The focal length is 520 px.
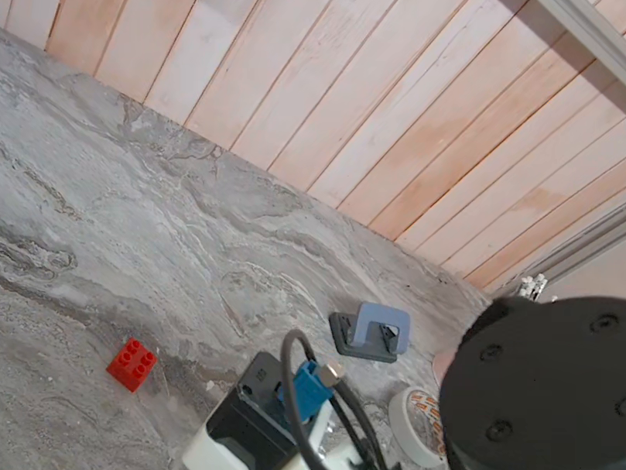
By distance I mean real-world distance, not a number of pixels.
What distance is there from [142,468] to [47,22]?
509 mm

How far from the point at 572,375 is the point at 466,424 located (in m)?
0.027

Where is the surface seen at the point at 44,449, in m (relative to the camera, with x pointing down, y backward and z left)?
(0.152, -0.353, 0.204)

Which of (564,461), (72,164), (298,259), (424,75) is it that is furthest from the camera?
(424,75)

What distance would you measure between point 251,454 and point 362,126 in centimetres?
65.4

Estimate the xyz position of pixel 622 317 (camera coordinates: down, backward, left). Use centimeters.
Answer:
(2.0, -14.3, -7.4)

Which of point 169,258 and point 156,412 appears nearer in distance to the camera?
point 156,412

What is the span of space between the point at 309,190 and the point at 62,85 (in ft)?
1.280

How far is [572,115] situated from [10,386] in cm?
80.8

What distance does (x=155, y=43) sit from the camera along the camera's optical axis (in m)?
0.656

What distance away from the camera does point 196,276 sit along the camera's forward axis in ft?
1.859

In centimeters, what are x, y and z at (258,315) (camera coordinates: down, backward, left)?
(8.9, -59.6, 6.7)

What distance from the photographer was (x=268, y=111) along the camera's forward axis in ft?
2.446

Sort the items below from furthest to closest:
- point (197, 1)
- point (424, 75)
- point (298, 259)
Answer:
1. point (424, 75)
2. point (298, 259)
3. point (197, 1)

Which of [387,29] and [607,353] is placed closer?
[607,353]

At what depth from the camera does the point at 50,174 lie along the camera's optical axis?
0.515 meters

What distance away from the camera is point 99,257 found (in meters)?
0.493

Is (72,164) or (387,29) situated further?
(387,29)

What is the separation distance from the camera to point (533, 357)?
0.480 ft

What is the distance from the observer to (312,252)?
2.441ft

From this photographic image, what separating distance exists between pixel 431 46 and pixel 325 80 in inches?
5.38

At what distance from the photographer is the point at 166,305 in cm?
51.4

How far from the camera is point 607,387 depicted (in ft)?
0.428
